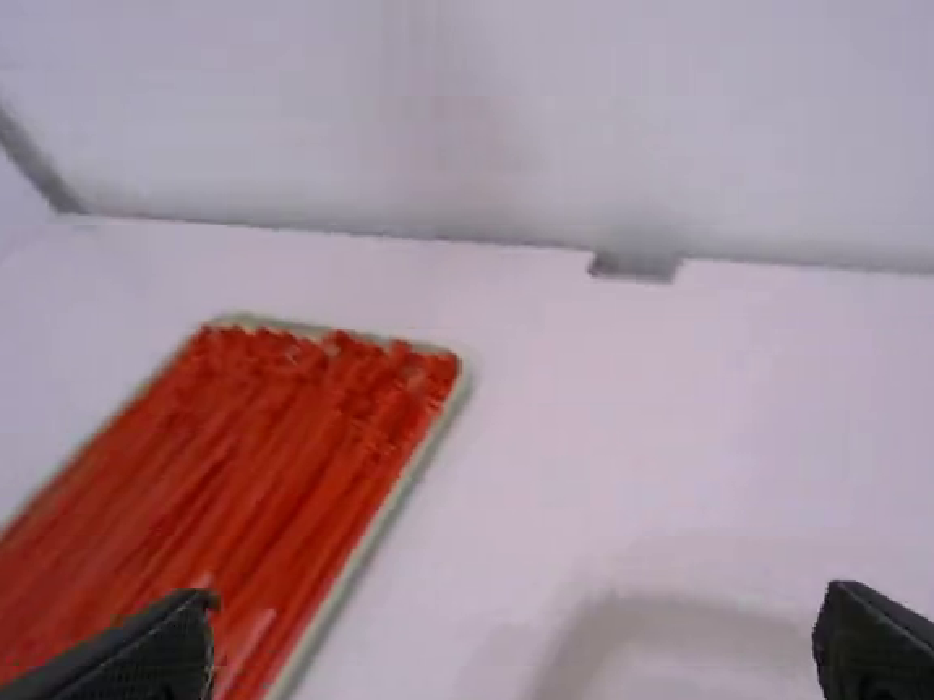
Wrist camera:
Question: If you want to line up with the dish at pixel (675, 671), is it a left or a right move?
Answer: To reach the dish at pixel (675, 671), the hand has to go right.

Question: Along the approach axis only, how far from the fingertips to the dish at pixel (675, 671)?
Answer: To be level with the dish at pixel (675, 671), the gripper must still advance 12.7 centimeters.

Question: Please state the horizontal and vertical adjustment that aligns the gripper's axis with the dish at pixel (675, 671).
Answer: To center the dish at pixel (675, 671) on the tool axis, the gripper moves 7.0 centimeters to the right and 16.2 centimeters down.

